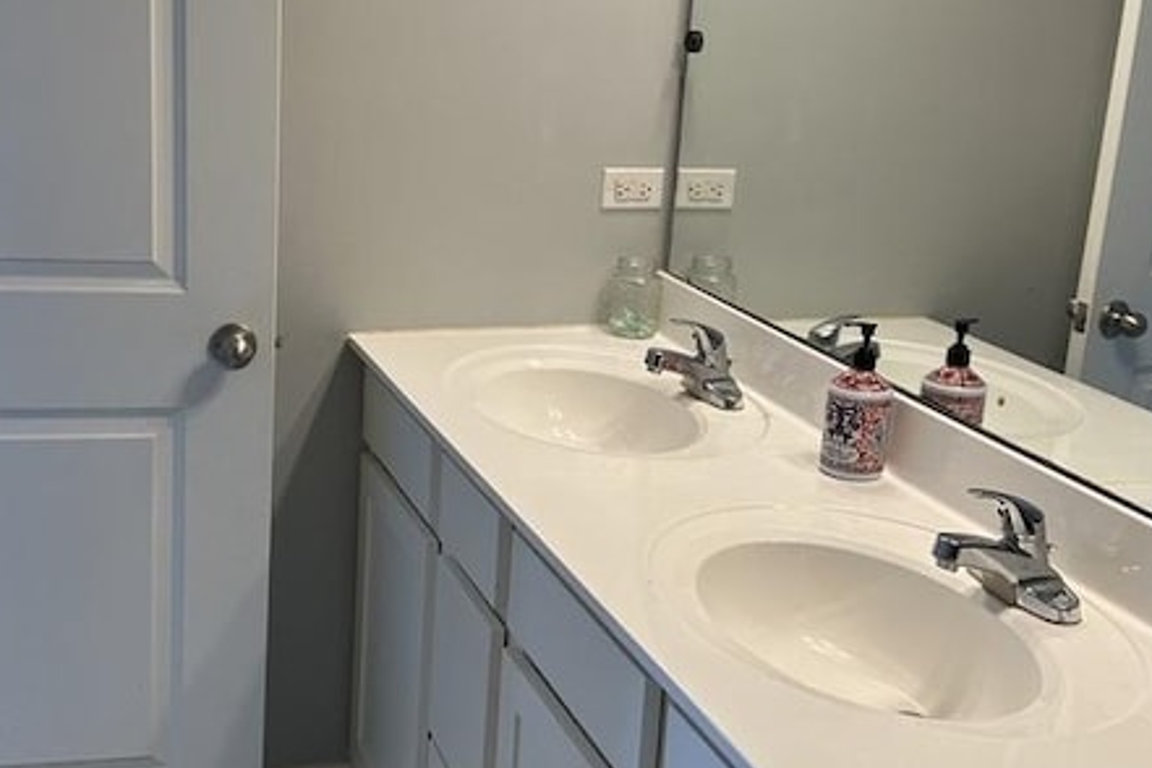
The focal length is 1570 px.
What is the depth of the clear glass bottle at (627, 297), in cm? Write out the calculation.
Edge pixels: (629, 255), (629, 339)
True size ≈ 14.7 cm
Size in pixels = 339 - 255 = 84 px
Distance = focal length × true size / size in pixels = 1570 × 14.7 / 84 = 274.8 cm
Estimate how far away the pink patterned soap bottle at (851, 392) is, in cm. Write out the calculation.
Edge pixels: (869, 322), (849, 482)
True size ≈ 21.5 cm
Size in pixels = √((869 - 849)² + (482 - 322)²) = 161 px
Distance = focal length × true size / size in pixels = 1570 × 21.5 / 161 = 209.7 cm
